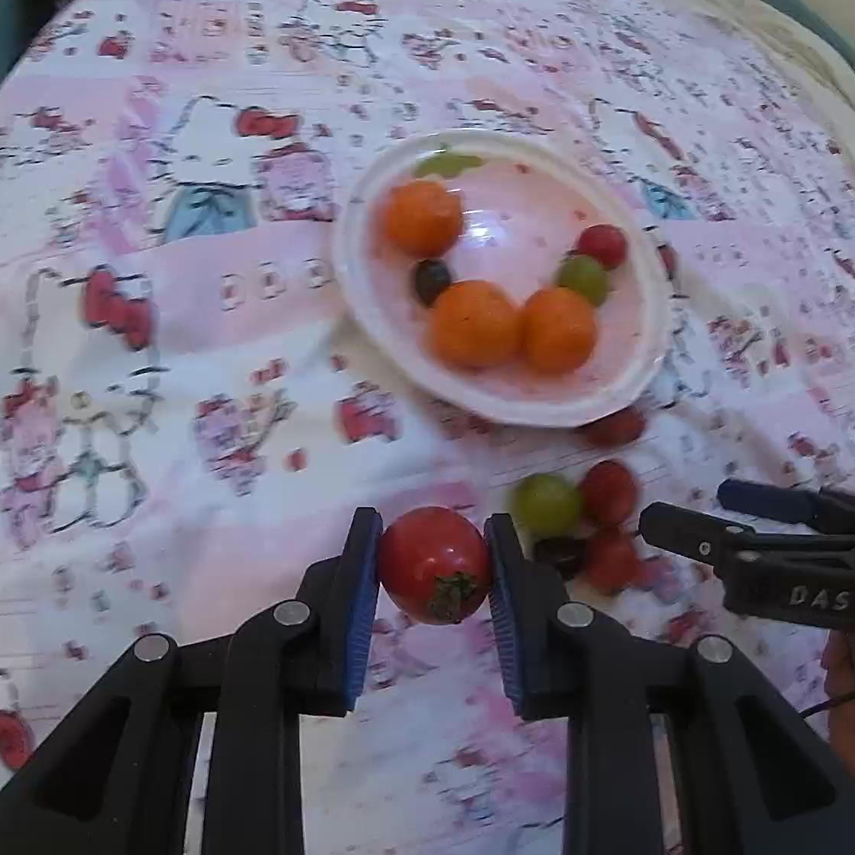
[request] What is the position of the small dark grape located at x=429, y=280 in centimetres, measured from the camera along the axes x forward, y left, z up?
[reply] (23.7, 0.1, 6.5)
